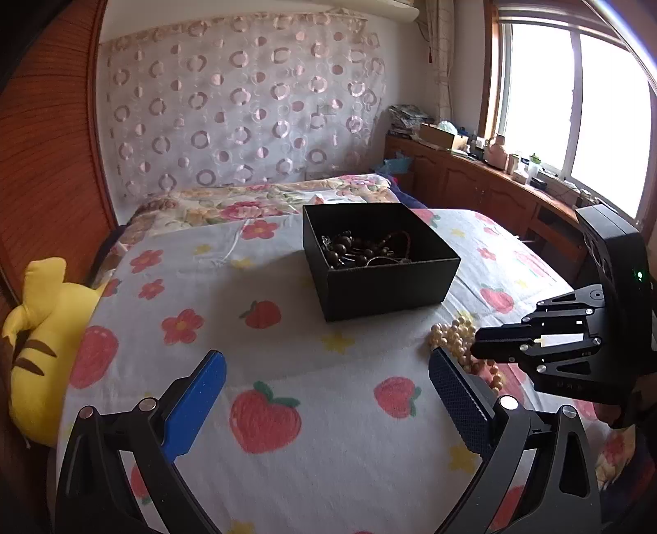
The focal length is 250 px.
Input: Estimate the camera's range to the point at (209, 219). Use m. Leave out the unit.
Output: 0.941
Input: camera to the point at (253, 170) distance pls
Use m. Leave out the unit.
Output: 1.851
Input: What's the camera depth reading for the point at (423, 463), in m? Leave out the unit.
Output: 0.124
Input: Which sits further from the lens, the point at (214, 88) or the point at (466, 123)?
Output: point at (466, 123)
Input: Compute the depth of the point at (382, 208) in camera coordinates. Use m. Leave out the unit.
Output: 0.298
